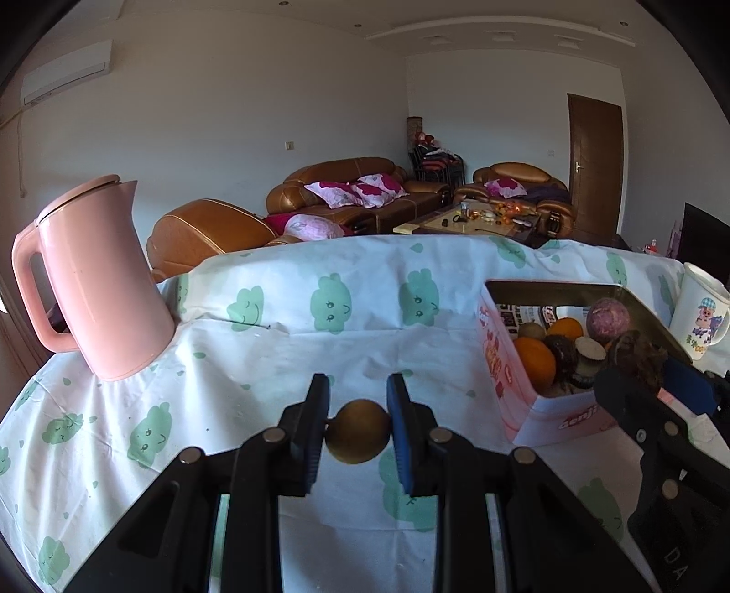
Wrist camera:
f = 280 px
Report the point-to-point distance between the box at 491,360 and the small round brown fruit at 358,431. Roughly is fine. Tell me briefly.
Roughly 6 inches.
What is the depth value of the small round brown fruit at 358,431? Roughly is fine. Answer in a sentence.
The camera is 4 inches from the small round brown fruit at 358,431.
More than 5 inches between the camera and the box at 491,360?
yes
As seen in the photo, which lies farther from the camera: the spot at pixel 581,336 or the spot at pixel 388,188? Answer in a sentence.
The more distant is the spot at pixel 388,188.
Is the spot at pixel 274,135 farther from the camera than the spot at pixel 477,196?
no
Find the depth of the spot at pixel 501,91. Roughly is fine. Answer in a sentence.
Its depth is about 107 inches.
So how far is the spot at pixel 477,196 from the spot at pixel 429,401? Roughly is fine. Tell me briefly.
Straight line: 139 inches.
What is the distance between the camera and the spot at pixel 429,401? Roughly is fine. Tell me briefly.
Maybe 8 inches.
